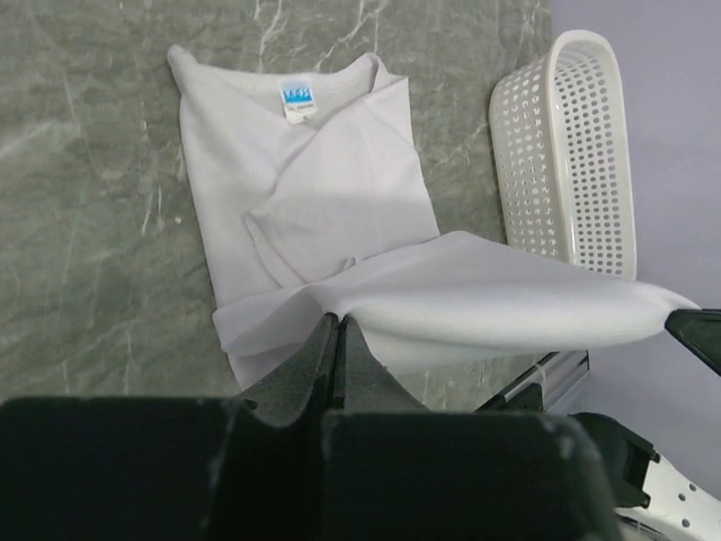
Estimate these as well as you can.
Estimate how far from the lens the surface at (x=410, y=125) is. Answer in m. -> 0.405m.
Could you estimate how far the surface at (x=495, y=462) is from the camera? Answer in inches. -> That's 1.2in.
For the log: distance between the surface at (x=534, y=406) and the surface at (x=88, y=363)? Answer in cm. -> Around 53.0cm, point to point.
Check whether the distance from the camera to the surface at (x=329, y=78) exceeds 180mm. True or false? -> True
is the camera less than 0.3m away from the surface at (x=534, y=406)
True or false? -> False
